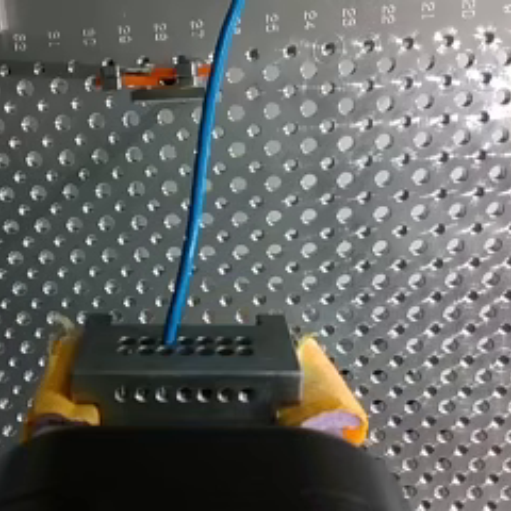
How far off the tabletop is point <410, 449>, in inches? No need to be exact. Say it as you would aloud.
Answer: zero inches
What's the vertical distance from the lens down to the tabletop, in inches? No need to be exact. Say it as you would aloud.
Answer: fifteen inches
